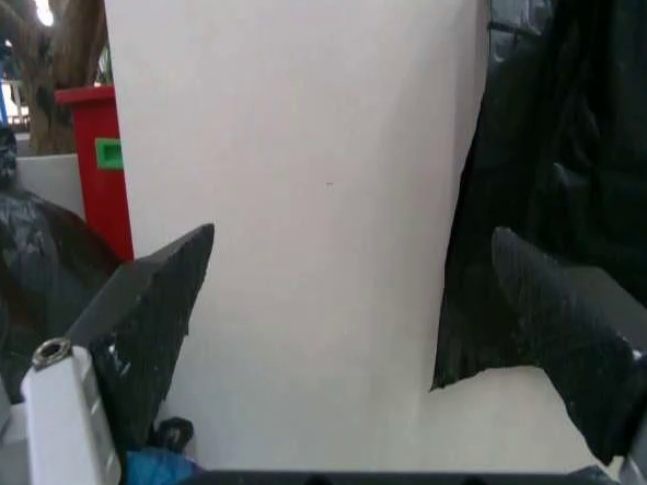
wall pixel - (303,192)
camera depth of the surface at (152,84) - 43.8 cm
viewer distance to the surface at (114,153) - 62.0 cm
